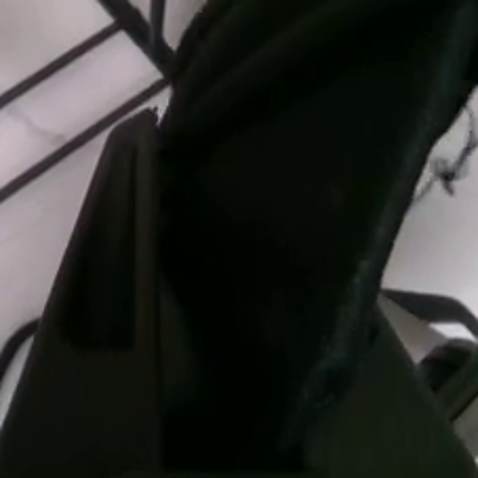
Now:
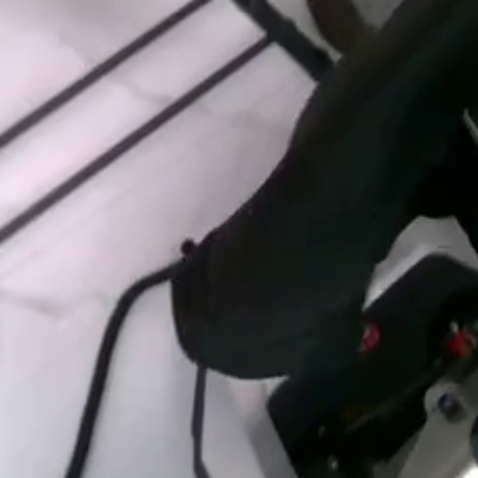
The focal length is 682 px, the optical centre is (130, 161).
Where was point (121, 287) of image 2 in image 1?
[7, 331]
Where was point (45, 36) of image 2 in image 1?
out of view
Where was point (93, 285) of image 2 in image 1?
out of view
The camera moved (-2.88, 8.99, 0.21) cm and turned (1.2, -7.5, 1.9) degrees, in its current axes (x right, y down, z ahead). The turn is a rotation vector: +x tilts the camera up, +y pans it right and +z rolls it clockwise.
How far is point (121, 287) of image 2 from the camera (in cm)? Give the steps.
Match in image 1: (7, 331)
Lens distortion: small
Corrected for the turn = (7, 331) rotated by (-1.2, 7.5, -1.9) degrees = (103, 346)
Disparity in y = 346 - 287 = 59 px
Pixels from centre = 346 - 161 = 185 px
Depth = (focal length * move down - pixels from centre * move ahead) / disparity = (682 * 8.99 - 185 * 0.21) / 59 = (6131.18 - 38.85) / 59 = 6092.33 / 59 = 103.3 cm
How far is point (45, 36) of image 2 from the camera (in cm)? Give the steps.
Match in image 1: out of view, so can't triangulate
Depth: about 122.9 cm
